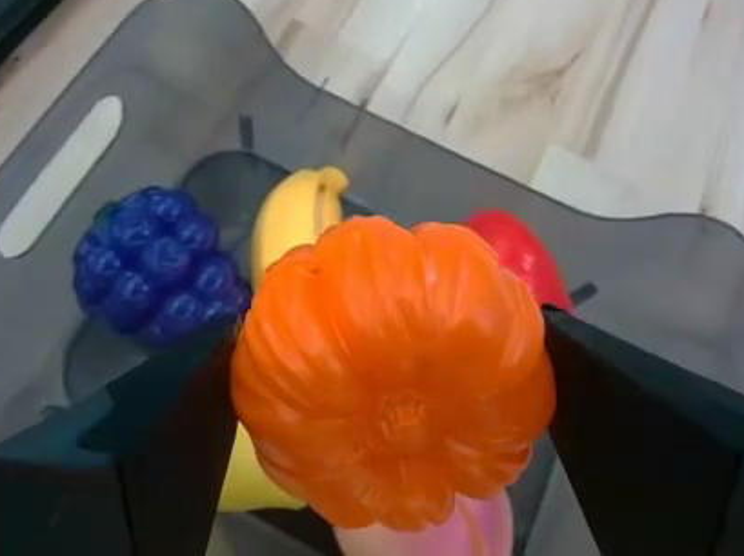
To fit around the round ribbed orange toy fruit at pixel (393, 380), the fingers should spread 1.8 in.
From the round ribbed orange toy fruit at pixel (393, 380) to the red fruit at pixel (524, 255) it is 4.6 in.
